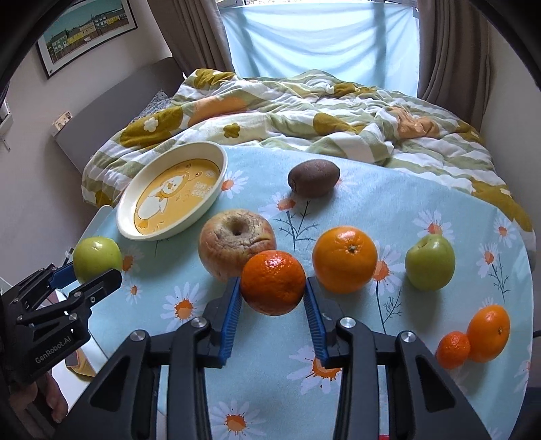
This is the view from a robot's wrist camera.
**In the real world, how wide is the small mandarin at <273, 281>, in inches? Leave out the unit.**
1.4

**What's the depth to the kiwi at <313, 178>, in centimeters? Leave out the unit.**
22.9

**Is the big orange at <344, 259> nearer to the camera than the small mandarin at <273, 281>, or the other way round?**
small mandarin

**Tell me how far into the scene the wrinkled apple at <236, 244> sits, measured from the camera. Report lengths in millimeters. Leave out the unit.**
163

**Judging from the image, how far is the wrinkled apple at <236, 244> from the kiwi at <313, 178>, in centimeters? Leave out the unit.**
12.3

